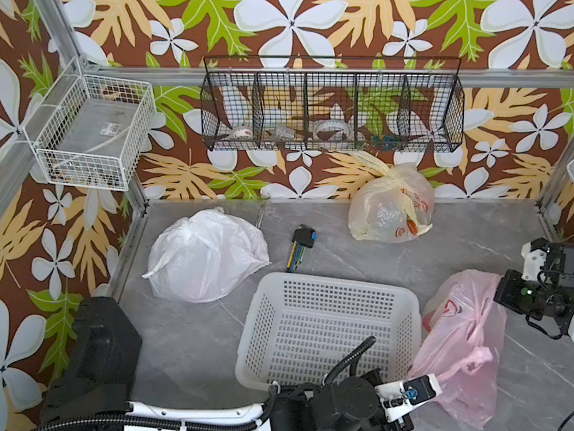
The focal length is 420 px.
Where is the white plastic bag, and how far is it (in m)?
(227, 252), 0.966 m
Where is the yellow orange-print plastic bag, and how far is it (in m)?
(395, 207), 1.068 m
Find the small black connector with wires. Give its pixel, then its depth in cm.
(303, 238), 112.4 cm
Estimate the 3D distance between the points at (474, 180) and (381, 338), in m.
0.561
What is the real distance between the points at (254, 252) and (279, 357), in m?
0.254
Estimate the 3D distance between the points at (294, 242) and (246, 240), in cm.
16.5
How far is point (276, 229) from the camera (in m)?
1.175
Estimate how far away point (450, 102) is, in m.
0.974
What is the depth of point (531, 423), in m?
0.846
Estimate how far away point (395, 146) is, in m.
0.960
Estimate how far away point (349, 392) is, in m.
0.541
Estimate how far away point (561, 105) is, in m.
1.028
